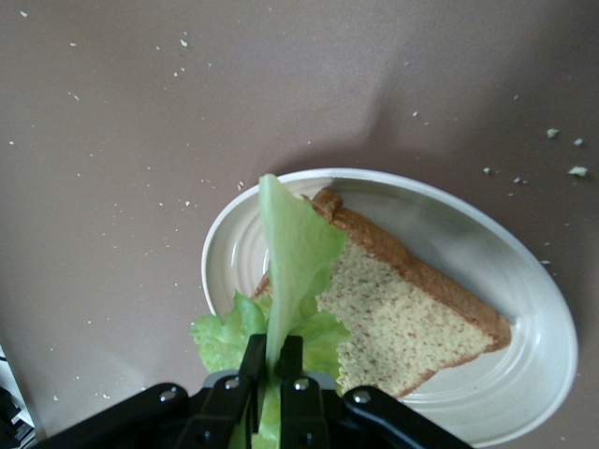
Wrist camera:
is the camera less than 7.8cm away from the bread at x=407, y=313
No

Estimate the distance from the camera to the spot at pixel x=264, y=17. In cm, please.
15.3cm

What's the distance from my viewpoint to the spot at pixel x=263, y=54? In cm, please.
16.1cm

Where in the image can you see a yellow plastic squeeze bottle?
Can't see any yellow plastic squeeze bottle

